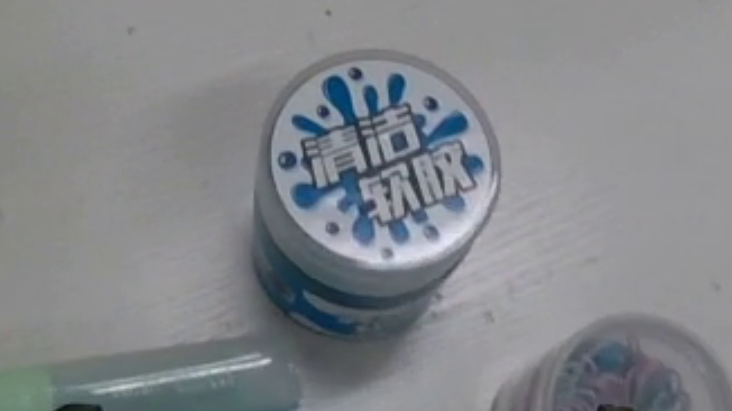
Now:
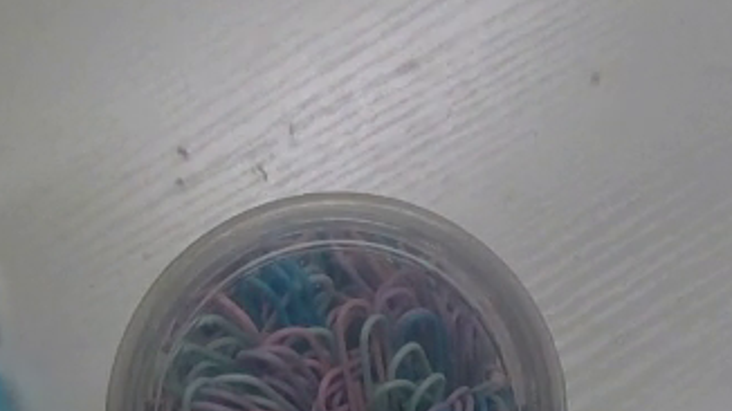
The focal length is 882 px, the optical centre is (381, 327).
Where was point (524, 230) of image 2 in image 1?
hidden
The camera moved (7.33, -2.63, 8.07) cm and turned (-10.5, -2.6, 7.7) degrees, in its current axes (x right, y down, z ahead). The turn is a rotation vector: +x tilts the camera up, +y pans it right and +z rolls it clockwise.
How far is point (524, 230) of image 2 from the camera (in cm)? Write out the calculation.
Same point in image 1: hidden, so can't triangulate
Estimated depth ≈ 21.0 cm
